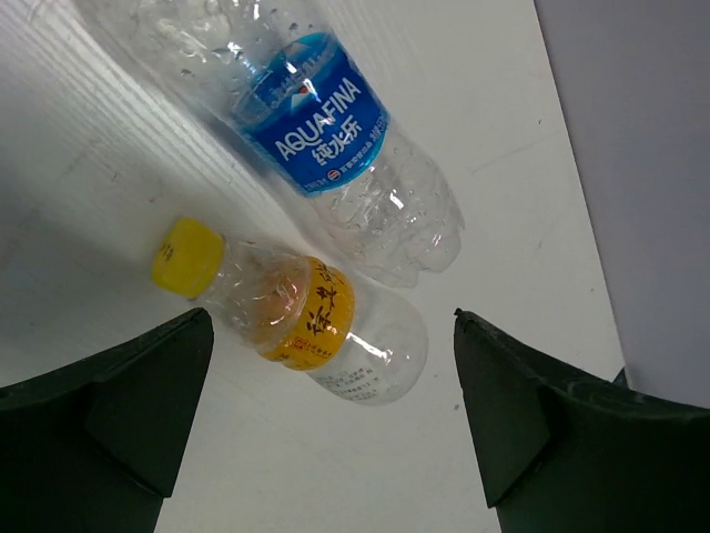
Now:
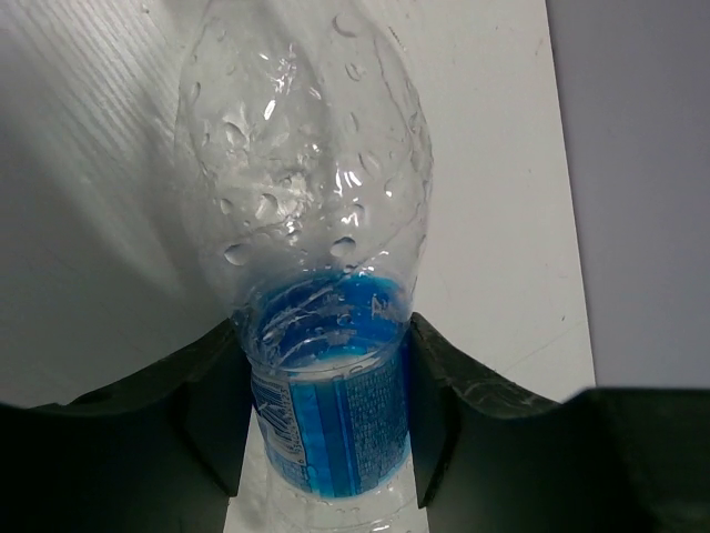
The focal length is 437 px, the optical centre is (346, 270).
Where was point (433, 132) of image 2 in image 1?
out of view
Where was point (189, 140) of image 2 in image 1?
out of view
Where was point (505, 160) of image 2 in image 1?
out of view
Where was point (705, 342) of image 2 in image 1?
[659, 109]
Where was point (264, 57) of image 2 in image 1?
out of view
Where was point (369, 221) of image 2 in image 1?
out of view
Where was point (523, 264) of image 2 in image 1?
[484, 52]
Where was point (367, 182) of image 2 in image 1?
out of view
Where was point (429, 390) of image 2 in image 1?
on the gripper
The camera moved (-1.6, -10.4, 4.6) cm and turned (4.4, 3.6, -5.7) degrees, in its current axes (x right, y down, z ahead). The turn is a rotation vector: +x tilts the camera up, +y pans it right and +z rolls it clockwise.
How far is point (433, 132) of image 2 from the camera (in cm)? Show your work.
Match in image 1: out of view, so can't triangulate
Estimated depth ~ 17.2 cm
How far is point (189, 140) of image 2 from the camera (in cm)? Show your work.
Match in image 1: out of view, so can't triangulate
Estimated depth ~ 11.7 cm
